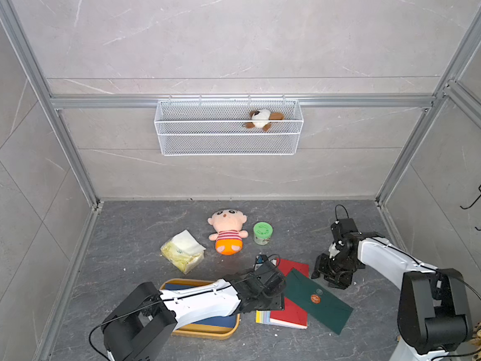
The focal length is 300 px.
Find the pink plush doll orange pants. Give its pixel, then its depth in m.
(228, 222), 1.050 m
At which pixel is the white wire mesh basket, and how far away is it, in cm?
(250, 126), 89.9 cm
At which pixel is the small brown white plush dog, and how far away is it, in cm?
(256, 114), 89.1 cm
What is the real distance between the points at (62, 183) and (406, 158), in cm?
121.7
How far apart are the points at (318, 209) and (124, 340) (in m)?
0.933
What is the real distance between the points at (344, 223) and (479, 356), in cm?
45.8
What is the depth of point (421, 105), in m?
0.944
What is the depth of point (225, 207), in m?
1.211
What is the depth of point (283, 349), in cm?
85.5
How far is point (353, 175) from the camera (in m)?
1.186
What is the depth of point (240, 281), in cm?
66.2
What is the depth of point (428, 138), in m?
1.005
